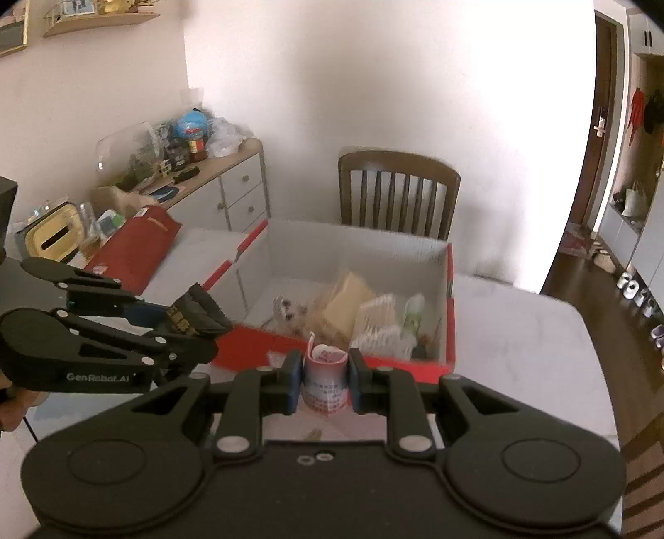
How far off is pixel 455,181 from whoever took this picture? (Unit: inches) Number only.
37.1
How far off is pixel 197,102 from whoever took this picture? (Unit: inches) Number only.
43.7
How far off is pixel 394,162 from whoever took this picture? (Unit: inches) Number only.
41.0
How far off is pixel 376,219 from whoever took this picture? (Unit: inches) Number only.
47.6
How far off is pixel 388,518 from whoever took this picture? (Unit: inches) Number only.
1.5
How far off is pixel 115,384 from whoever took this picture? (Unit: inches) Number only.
4.4
